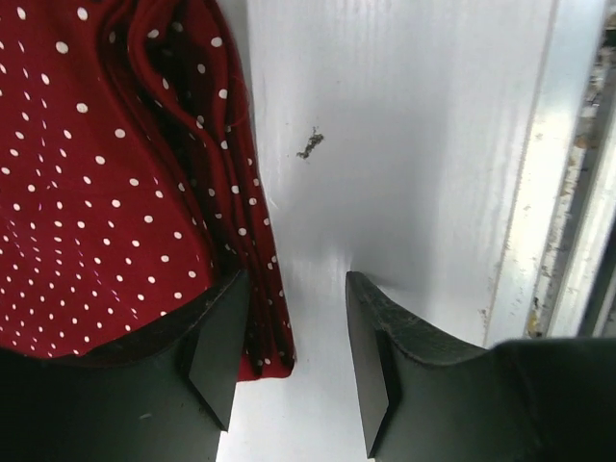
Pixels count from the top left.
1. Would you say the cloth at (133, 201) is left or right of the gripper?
left
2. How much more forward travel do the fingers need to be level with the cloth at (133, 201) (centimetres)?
1.6 cm
